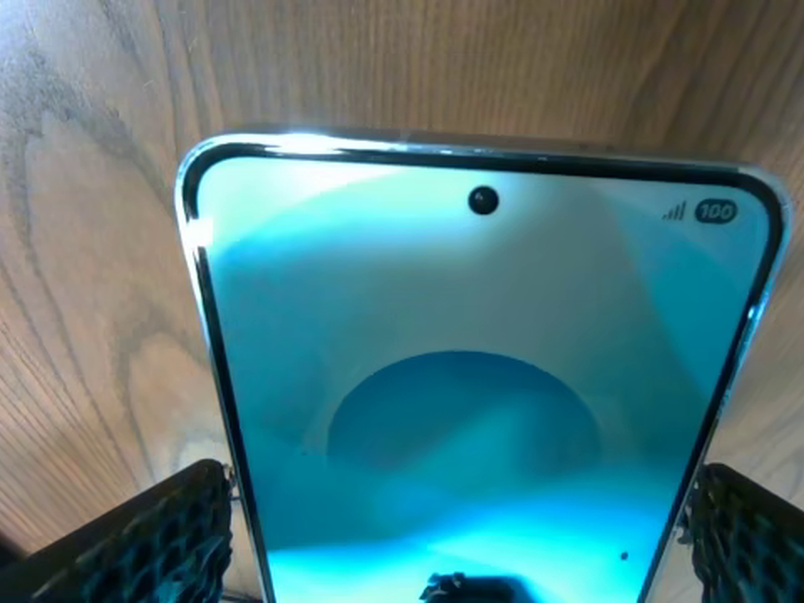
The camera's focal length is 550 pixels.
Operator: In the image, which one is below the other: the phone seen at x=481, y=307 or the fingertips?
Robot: The fingertips appear below the phone seen at x=481, y=307 in the image.
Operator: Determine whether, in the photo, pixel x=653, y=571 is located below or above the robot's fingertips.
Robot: In the photo, pixel x=653, y=571 is below the robot's fingertips.
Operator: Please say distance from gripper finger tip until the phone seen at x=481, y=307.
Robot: Close to 1.6 in.
